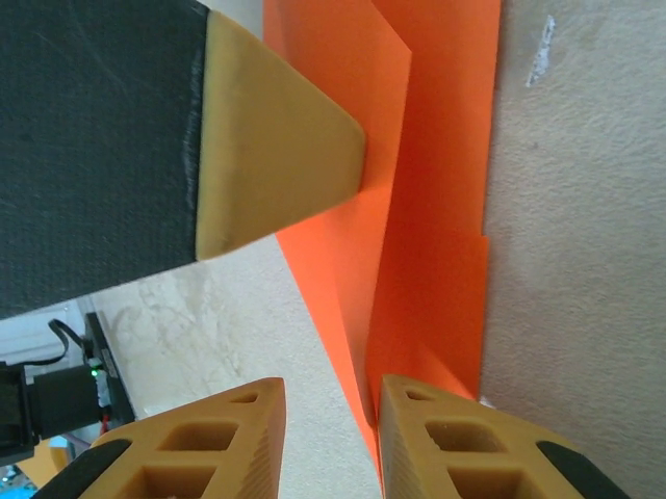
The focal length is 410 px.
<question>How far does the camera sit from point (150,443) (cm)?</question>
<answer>6.3 centimetres.</answer>
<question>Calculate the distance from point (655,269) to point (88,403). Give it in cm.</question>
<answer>47.2 centimetres.</answer>
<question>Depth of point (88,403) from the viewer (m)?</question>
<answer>0.404 metres.</answer>
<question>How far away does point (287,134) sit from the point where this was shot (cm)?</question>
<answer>6.7 centimetres.</answer>
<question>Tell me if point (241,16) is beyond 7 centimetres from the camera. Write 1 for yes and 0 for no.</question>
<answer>1</answer>
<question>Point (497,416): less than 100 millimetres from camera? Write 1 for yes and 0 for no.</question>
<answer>1</answer>
